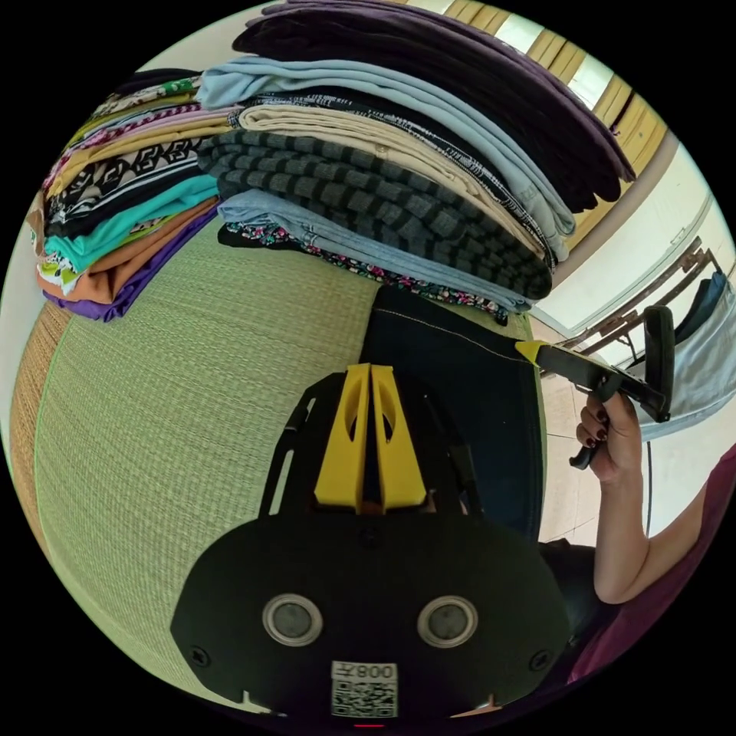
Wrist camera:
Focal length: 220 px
Between the spot at (439, 215) and the spot at (429, 365), the one that lies farther from the camera is the spot at (429, 365).
Measured from the camera, the spot at (202, 390) is 0.208 metres away.
Of the spot at (188, 443) and the spot at (488, 264), the lower depth value goes to the spot at (188, 443).
From the viewpoint of this photo, the spot at (466, 363) is 0.297 metres away.
Looking through the camera, the spot at (244, 433) is about 0.206 metres away.
